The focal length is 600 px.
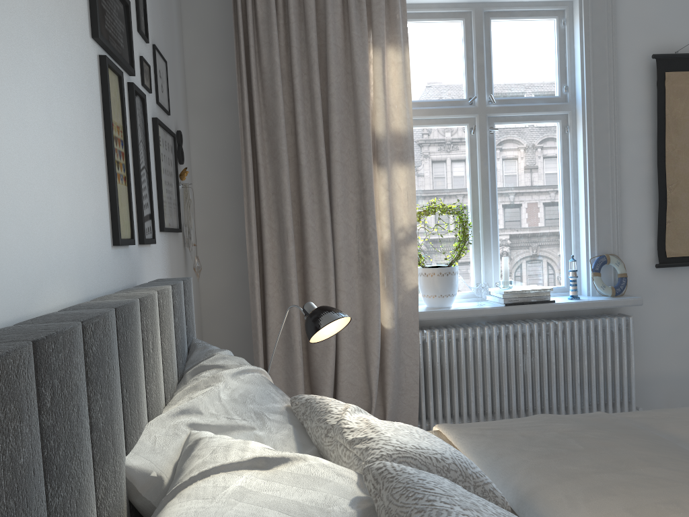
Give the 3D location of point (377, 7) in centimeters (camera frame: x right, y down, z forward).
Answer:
(16, -123, 281)

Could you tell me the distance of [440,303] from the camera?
307 centimetres

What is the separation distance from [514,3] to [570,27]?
0.33m

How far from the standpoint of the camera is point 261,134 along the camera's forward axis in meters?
2.80

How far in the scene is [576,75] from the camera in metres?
3.21

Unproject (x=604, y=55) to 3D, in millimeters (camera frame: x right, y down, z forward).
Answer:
(1375, -1131, 3155)

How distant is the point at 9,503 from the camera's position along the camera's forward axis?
0.62 meters

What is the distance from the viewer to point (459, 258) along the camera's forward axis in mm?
3168

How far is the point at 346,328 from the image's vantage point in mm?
2840

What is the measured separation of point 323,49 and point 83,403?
2.37 metres

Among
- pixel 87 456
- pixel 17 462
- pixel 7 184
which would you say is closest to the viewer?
pixel 17 462

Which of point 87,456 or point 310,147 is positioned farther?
point 310,147

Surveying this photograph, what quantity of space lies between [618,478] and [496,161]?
229 centimetres

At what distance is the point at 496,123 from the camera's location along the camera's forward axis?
10.6 feet

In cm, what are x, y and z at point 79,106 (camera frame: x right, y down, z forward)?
(-62, -38, 140)

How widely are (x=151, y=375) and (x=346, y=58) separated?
2051mm

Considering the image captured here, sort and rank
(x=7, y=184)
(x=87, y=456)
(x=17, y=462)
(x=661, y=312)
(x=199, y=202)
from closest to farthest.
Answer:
(x=17, y=462)
(x=87, y=456)
(x=7, y=184)
(x=199, y=202)
(x=661, y=312)

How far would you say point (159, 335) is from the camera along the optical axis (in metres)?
1.37

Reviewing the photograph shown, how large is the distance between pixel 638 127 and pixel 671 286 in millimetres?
885

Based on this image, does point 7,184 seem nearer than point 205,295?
Yes

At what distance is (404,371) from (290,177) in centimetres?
111

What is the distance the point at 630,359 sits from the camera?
3132 mm
